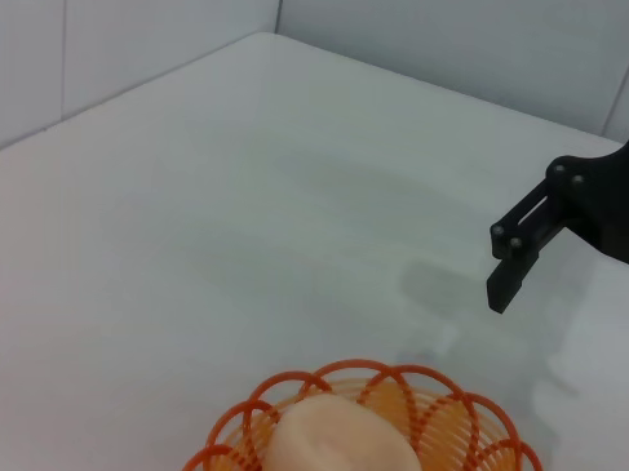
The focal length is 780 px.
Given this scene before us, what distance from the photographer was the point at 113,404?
370 millimetres

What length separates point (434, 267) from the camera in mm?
535

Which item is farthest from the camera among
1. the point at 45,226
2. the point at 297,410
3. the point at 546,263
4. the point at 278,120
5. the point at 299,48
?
the point at 299,48

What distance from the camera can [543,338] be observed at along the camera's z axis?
488 millimetres

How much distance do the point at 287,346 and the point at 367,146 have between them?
296mm

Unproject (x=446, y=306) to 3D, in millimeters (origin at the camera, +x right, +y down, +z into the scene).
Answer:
(84, 45, 497)

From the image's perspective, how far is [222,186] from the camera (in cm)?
57.1

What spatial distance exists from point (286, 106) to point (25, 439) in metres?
0.445

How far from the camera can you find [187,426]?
0.369 metres

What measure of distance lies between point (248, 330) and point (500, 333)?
16.0cm

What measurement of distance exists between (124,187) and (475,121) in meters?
0.395

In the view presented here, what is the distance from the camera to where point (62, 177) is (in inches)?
21.07

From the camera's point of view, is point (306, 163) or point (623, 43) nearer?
point (306, 163)

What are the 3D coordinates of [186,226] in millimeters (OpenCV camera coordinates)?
(-83, -6, 515)

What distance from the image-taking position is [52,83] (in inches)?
22.73

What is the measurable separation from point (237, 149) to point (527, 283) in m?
0.248

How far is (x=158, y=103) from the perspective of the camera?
66.9cm

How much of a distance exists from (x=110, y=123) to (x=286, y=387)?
307 mm

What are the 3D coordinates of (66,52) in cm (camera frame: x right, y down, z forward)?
(-17.7, -13.2, 57.9)

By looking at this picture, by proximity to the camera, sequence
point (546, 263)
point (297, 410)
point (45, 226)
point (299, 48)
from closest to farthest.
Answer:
point (297, 410) → point (45, 226) → point (546, 263) → point (299, 48)

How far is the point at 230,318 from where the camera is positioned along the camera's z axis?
0.443m

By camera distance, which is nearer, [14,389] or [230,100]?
[14,389]

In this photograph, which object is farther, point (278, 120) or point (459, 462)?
point (278, 120)
